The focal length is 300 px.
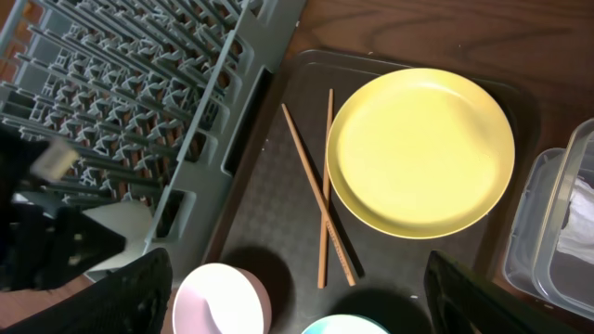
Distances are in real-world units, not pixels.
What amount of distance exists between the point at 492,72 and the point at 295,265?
30.8 cm

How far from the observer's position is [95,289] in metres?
0.066

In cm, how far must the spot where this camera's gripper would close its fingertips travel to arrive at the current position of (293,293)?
28.1

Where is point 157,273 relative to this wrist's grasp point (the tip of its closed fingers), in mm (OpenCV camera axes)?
(-40, -3, -7)

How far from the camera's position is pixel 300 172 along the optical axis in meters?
0.378

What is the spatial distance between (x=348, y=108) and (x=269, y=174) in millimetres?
130

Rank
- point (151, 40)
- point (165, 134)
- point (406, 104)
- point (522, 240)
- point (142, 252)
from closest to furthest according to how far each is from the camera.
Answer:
point (522, 240)
point (142, 252)
point (406, 104)
point (165, 134)
point (151, 40)

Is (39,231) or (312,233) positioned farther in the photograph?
(312,233)

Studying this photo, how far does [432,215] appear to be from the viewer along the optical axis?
0.314 m

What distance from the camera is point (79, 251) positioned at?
0.879 ft

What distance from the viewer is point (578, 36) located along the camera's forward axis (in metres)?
0.303

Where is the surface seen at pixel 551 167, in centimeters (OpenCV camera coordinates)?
(24.3, 0.2, 28.1)

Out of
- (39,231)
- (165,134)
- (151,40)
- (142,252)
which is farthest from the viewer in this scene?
(151,40)

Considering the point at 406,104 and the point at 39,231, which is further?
the point at 406,104

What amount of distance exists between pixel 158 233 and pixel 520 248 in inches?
14.52

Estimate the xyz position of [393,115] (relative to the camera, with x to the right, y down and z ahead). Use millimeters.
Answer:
(115, -58, 350)

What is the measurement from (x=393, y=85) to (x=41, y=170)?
0.355 metres

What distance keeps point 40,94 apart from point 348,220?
634 mm

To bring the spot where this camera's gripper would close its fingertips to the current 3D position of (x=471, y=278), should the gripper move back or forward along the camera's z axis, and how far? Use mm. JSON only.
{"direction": "back", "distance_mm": 22}

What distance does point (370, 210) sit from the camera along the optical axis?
337mm

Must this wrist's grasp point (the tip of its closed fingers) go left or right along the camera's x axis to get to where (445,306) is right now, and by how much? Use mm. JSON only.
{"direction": "right", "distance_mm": 42}

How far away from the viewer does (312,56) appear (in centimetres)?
40.6

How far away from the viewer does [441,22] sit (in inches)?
13.99

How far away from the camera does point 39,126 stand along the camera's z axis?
55.8 cm

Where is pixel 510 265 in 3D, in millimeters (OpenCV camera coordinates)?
(202, 94, 280)

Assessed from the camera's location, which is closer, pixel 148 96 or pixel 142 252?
pixel 142 252

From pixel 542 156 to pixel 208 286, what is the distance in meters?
0.391
